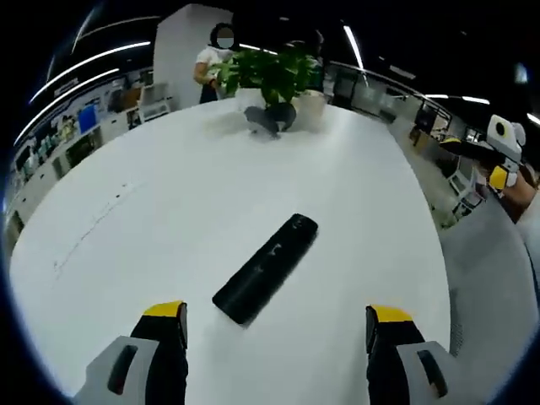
(1) Considering only the black remote control and the plant, is the plant in the foreground or the background?
Solution: the background
(2) Suppose a lens blur is added that grows stronger with distance from the camera. Which of the plant or the black remote control would be less blurred?
Solution: the black remote control
